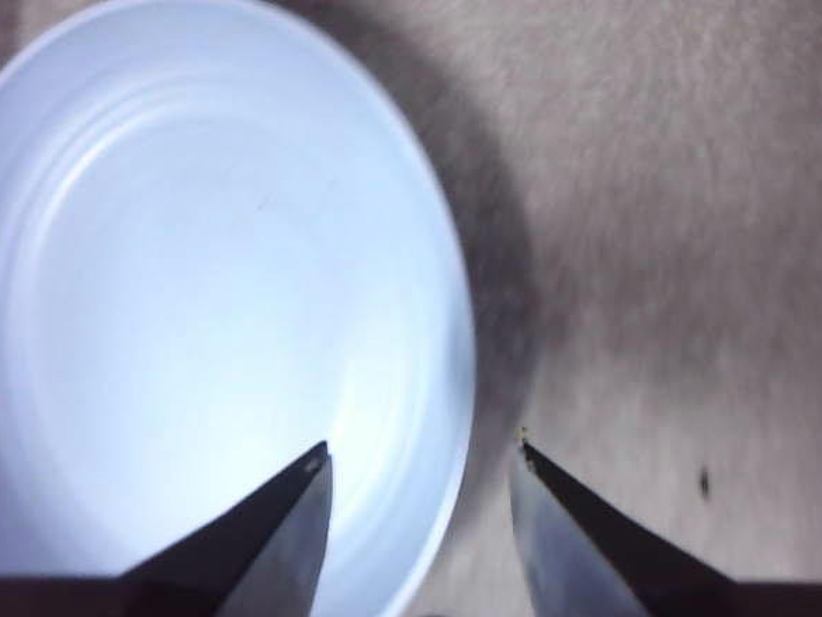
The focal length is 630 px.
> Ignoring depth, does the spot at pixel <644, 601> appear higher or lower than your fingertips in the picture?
lower
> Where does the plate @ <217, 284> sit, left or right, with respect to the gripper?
left
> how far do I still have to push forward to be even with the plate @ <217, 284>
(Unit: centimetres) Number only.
8.6
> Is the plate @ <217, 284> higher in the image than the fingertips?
yes
